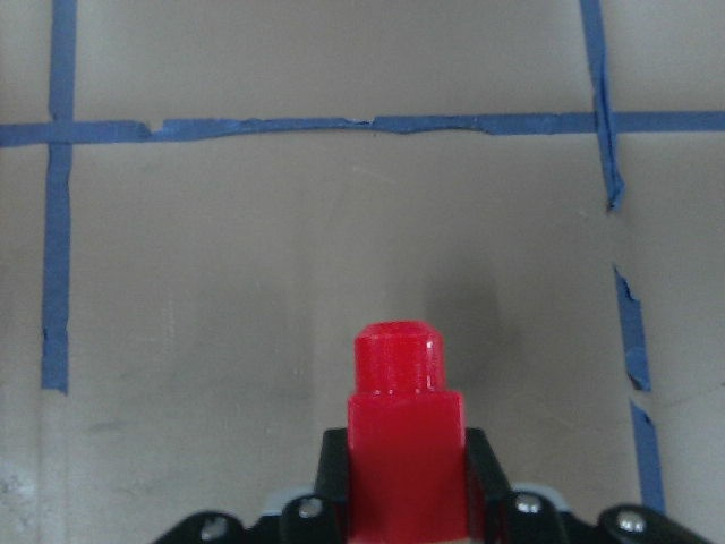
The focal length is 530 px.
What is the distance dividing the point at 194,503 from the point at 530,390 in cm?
14.3

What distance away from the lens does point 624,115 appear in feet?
0.791

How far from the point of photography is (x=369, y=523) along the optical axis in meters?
0.135

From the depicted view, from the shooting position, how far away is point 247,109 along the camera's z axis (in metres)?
0.227

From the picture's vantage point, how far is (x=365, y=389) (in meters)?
0.149

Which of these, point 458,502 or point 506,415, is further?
point 506,415

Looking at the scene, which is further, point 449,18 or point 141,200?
point 449,18

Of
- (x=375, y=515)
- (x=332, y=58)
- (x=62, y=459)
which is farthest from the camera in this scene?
(x=332, y=58)

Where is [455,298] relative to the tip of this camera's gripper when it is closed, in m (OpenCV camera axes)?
(0.027, -0.046, 0.063)

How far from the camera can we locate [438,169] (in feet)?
0.756

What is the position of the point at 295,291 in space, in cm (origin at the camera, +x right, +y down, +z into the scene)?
(-2.9, 0.8, 21.9)

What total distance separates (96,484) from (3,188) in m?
0.125

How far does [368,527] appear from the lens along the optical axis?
13.5 centimetres

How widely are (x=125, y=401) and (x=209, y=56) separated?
0.149m

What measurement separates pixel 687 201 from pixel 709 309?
1.96 inches

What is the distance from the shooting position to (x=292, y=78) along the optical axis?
231 mm

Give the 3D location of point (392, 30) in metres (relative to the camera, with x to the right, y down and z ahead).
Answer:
(0.012, -0.109, 0.237)

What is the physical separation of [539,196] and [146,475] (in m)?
0.199

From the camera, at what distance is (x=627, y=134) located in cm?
24.0

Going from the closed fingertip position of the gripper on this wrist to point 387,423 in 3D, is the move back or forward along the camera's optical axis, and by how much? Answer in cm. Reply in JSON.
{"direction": "back", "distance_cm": 1.9}

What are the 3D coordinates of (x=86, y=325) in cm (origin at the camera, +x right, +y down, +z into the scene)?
(-11.1, 2.1, 21.0)

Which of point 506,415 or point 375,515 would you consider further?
point 506,415

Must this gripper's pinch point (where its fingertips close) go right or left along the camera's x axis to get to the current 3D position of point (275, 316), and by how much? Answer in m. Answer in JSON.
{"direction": "left", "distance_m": 0.048}

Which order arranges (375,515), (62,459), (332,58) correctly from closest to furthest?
(375,515)
(62,459)
(332,58)

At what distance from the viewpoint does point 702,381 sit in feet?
0.746

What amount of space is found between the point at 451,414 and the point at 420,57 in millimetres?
165

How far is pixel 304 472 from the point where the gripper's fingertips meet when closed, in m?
0.065
